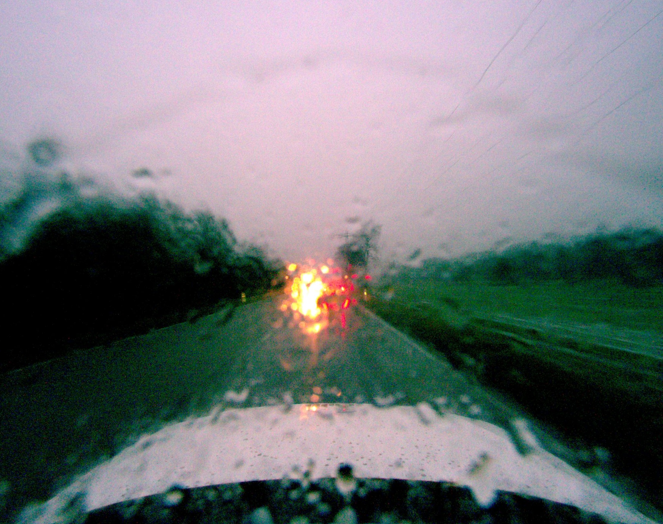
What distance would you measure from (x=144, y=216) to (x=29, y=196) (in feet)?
20.0

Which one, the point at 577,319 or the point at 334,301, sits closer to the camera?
the point at 334,301

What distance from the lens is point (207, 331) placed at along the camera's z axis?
10.2 metres

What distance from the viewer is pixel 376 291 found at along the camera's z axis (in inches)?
962

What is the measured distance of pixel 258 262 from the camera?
44526 millimetres

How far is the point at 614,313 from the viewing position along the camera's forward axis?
25270mm

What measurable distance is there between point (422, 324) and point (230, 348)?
596cm

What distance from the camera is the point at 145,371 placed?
547cm

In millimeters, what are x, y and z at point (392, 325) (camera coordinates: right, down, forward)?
(2021, 2102, 10880)

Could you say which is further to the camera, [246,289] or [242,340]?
[246,289]

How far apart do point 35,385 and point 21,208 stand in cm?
1137

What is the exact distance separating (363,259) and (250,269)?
1530cm

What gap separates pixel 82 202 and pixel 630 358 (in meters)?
21.7

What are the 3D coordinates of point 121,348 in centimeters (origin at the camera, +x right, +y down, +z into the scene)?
(-502, 205, 753)

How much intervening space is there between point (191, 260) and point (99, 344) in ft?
57.6

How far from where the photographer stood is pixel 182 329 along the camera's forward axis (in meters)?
10.7

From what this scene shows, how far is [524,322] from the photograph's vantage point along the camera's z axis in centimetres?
2184

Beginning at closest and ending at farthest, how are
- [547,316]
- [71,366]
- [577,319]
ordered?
[71,366] < [577,319] < [547,316]

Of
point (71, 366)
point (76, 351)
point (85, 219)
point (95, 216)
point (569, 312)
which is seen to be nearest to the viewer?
point (71, 366)

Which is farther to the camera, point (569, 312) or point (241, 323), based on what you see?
point (569, 312)

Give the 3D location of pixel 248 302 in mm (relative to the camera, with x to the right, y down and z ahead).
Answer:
(-6415, 3124, 24555)

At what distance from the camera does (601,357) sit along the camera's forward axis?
37.2 ft

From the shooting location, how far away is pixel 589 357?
34.0ft
